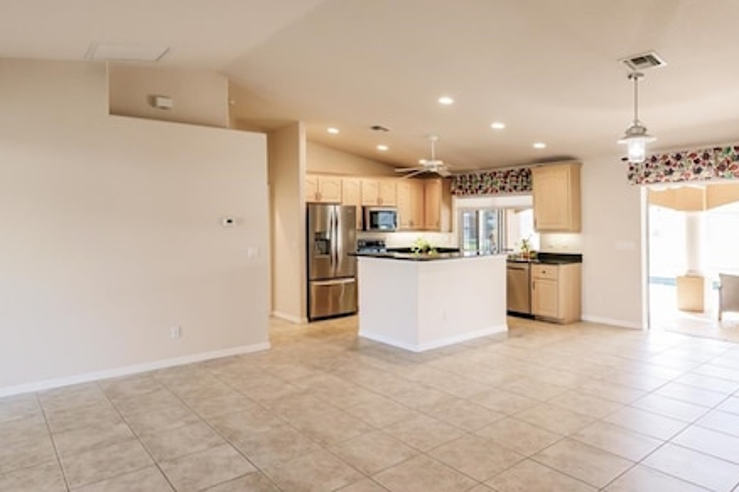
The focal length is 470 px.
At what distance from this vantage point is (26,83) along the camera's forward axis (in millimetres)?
4210

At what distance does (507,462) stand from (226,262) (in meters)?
3.68

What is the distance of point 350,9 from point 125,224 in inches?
120

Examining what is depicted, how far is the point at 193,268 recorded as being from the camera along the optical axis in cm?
522

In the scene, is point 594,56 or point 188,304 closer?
point 594,56

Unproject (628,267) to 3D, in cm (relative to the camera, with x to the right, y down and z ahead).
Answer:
(367, 29, 676)

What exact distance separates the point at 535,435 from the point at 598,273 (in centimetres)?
446

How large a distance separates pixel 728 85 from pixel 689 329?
3.98 metres

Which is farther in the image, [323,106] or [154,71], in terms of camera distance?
[323,106]

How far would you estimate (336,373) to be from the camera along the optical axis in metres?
4.82

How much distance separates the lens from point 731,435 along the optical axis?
11.1 feet

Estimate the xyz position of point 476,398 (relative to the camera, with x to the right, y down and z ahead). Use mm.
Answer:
(915, 1300, 4109)

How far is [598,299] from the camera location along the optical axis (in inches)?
283

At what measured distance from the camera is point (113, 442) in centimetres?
336

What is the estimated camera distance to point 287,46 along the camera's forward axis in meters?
4.50

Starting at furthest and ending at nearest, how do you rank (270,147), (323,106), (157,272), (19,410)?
1. (270,147)
2. (323,106)
3. (157,272)
4. (19,410)

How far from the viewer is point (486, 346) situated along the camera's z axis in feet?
19.1

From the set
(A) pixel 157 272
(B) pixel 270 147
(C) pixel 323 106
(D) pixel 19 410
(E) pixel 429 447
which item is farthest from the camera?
(B) pixel 270 147

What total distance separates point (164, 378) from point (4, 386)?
131 centimetres

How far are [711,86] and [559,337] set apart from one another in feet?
11.1

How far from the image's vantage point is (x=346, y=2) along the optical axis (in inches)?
139

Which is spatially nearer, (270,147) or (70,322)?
(70,322)

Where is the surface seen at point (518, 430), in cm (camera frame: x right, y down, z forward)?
(108, 133, 348)
